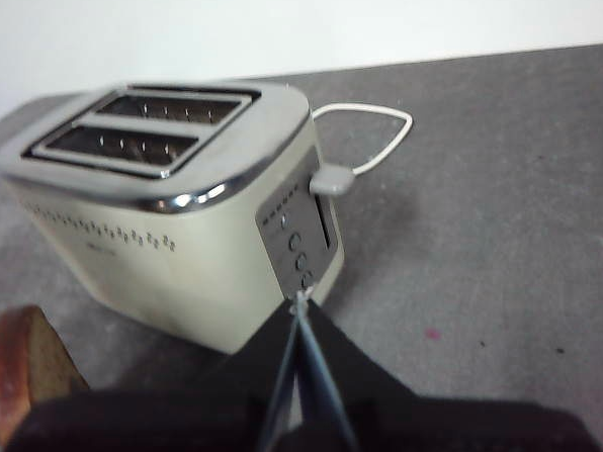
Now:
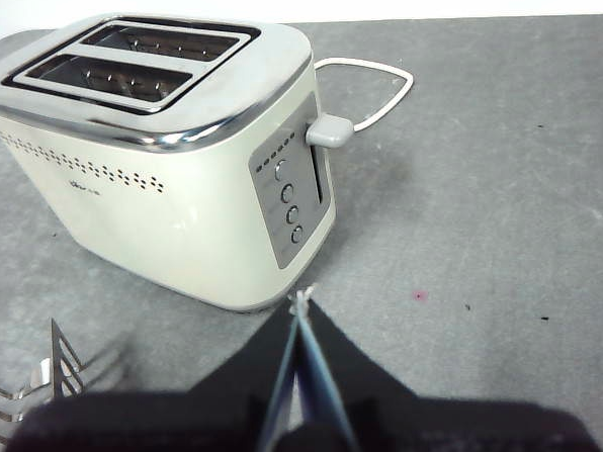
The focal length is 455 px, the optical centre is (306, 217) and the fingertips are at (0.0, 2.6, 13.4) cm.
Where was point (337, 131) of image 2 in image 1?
[339, 181]
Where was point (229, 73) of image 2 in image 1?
[232, 135]
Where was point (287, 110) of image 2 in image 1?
[290, 165]
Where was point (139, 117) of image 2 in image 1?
[149, 182]
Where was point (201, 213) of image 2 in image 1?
[211, 267]
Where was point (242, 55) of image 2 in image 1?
[244, 117]
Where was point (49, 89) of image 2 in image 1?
[65, 160]
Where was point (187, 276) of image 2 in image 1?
[200, 327]
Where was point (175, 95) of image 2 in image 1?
[183, 159]
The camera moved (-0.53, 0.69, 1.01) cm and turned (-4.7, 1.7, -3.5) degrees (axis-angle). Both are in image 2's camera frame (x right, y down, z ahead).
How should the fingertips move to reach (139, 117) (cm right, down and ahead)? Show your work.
In image 1: (149, 182)
Lens distortion: small
Without the rotation = (149, 182) rotated by (4.7, -1.7, 3.5) degrees = (136, 133)
Parallax in y = 133 - 117 = 16 px
Pixels from centre = 133 - 217 = -84 px
Depth = (focal length × move down - pixels from centre × move ahead) / parallax = (455 × 0.69 - (-84) × 1.01) / 16 = (313.95 - (-84.84)) / 16 = 398.79 / 16 = 24.9 cm
Right of the camera = (x - centre x) × depth / focal length = (139 - 306) × 24.9 / 455 = -9.1 cm
Down from the camera = (y - centre y) × depth / focal length = (117 - 217) × 24.9 / 455 = -5.5 cm
Offset = (right, down, depth) - fingertips = (-9.1, -5.5, 24.9) - (0.0, 2.6, 13.4) = (-9.1, -8.1, 11.5) cm
Is that point where the fingertips would close? no
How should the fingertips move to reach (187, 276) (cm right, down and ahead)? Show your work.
In image 1: (200, 327)
Lens distortion: small
Without the rotation = (200, 327) rotated by (4.7, -1.7, 3.5) degrees = (182, 282)
Parallax in y = 282 - 276 = 6 px, too small to triangulate
Estimated depth ≈ 33.9 cm
Right of the camera = (x - centre x) × depth / focal length = (187 - 306) × 33.9 / 455 = -8.9 cm
Down from the camera = (y - centre y) × depth / focal length = (276 - 217) × 33.9 / 455 = 4.4 cm
Offset = (right, down, depth) - fingertips = (-8.9, 4.4, 33.9) - (0.0, 2.6, 13.4) = (-8.9, 1.8, 20.5) cm
Is that point where the fingertips would close? no
